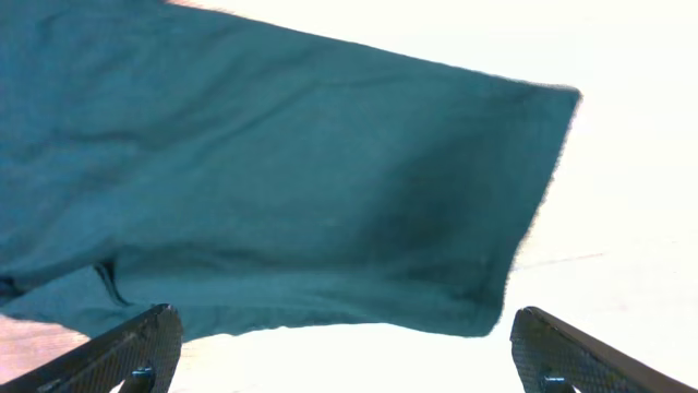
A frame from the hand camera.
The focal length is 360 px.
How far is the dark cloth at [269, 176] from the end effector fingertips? 0.266m
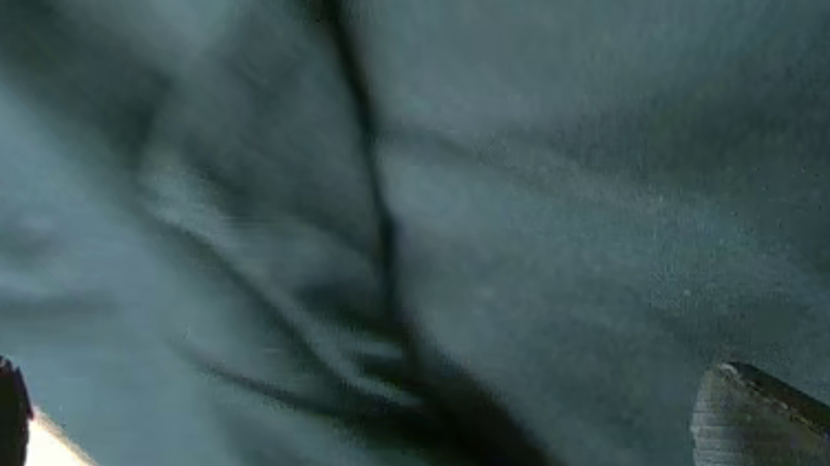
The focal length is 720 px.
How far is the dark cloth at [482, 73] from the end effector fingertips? 0.093m
